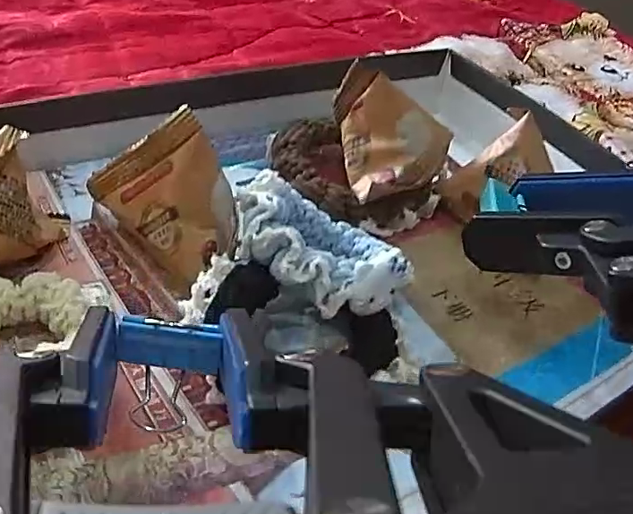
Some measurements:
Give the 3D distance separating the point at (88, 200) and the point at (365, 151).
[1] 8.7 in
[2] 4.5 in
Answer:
2
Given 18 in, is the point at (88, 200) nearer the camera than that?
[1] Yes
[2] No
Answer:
1
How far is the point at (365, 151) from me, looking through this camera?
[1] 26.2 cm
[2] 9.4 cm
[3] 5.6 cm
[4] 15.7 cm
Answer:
1
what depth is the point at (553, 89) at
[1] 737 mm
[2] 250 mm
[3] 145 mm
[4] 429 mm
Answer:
4
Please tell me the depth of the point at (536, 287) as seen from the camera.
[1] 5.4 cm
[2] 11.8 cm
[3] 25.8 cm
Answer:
3
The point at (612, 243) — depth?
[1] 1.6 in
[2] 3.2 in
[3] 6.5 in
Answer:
3
